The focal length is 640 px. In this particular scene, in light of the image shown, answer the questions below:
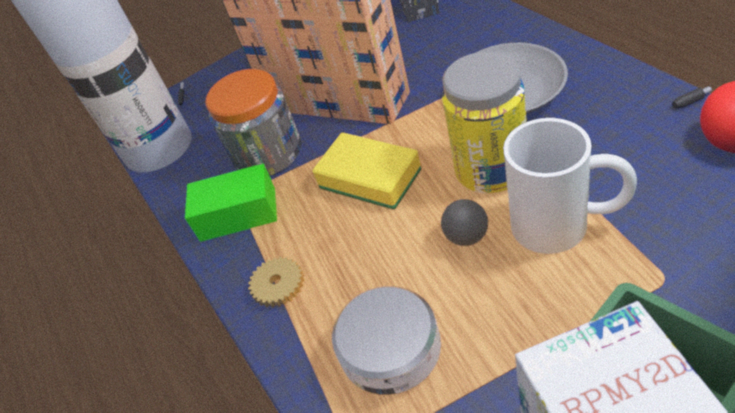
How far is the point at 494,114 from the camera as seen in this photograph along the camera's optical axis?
54.8cm

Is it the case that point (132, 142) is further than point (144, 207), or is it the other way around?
point (144, 207)

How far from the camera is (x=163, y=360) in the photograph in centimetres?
135.9

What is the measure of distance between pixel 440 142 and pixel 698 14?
1390 millimetres

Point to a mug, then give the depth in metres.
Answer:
[559,195], 0.509 metres

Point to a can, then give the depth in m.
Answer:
(386, 340), 0.502 m

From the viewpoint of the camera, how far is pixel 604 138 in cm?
64.3

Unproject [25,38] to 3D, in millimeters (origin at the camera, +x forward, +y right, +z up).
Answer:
(2527, -1343, 661)

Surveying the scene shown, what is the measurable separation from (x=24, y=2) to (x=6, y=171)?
5.082 feet

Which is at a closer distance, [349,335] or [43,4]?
[349,335]

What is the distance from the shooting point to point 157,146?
2.453 feet

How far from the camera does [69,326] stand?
147.9 centimetres

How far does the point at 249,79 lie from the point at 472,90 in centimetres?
25.5

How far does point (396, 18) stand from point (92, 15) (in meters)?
0.398

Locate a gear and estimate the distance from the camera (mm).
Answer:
[280,289], 592 mm

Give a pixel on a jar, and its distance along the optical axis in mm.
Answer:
(253, 120), 659 mm

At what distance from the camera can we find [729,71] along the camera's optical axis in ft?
5.112

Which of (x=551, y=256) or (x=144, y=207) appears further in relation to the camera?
(x=144, y=207)

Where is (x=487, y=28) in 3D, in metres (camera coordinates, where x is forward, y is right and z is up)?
(0.811, 0.151, 0.225)

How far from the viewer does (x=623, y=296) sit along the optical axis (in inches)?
17.67

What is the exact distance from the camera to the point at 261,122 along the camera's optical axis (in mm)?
660
